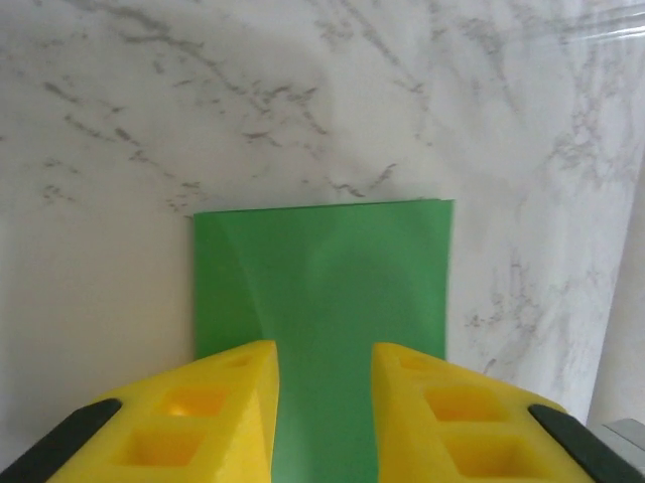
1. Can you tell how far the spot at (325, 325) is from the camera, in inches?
4.3
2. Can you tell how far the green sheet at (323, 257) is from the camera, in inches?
4.1
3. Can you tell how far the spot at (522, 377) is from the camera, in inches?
10.5
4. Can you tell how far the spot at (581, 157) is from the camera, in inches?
11.2
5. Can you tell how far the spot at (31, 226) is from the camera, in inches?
2.4
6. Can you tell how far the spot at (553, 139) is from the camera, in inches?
9.2
